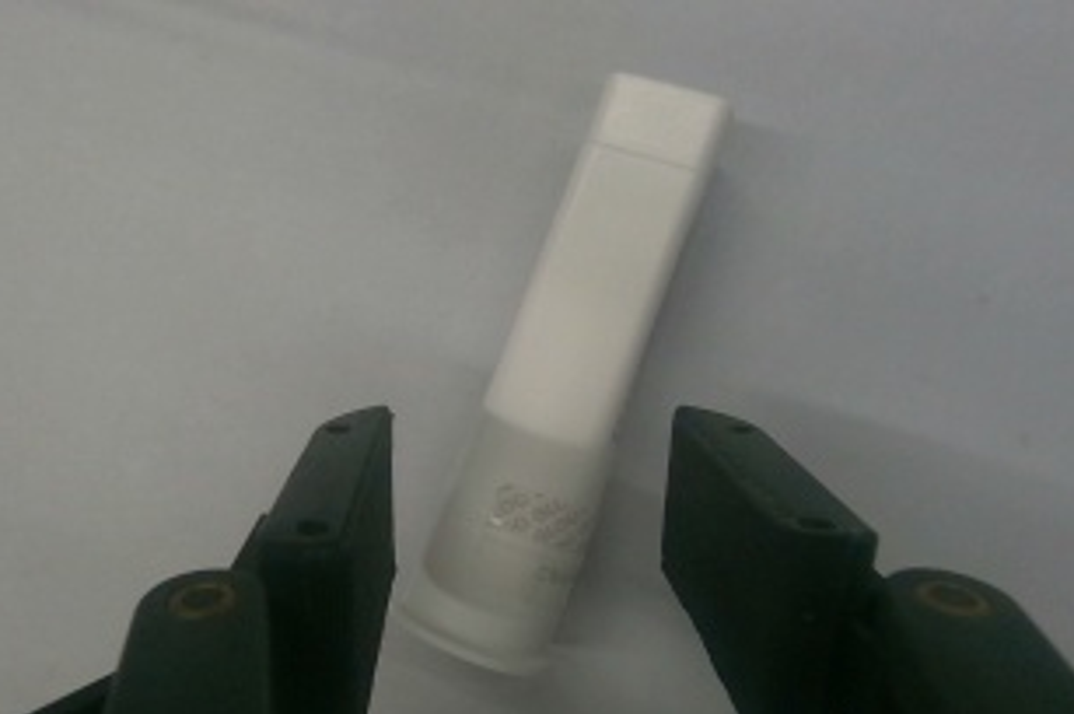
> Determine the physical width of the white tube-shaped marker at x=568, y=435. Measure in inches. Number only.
0.7
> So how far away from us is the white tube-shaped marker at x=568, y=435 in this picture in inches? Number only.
4.3
